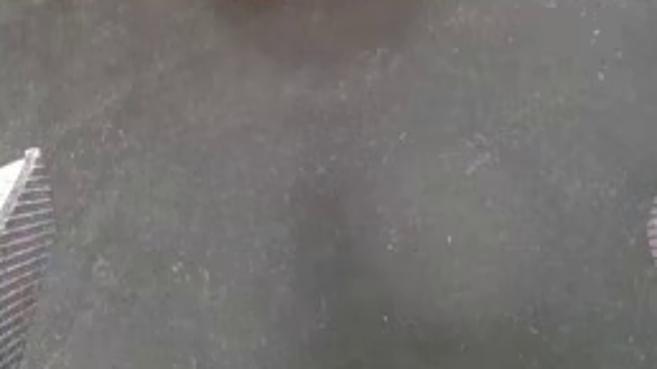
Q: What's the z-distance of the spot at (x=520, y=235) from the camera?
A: 9 inches.
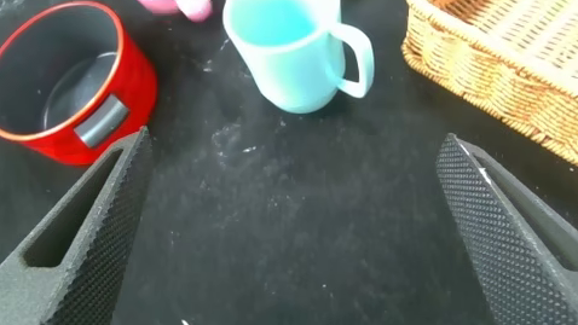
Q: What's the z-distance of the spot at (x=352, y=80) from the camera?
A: 13 inches.
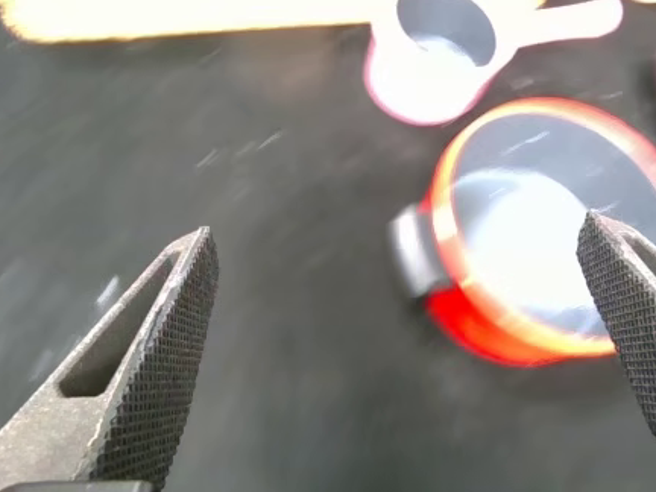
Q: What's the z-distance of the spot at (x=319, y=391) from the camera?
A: 11 inches.
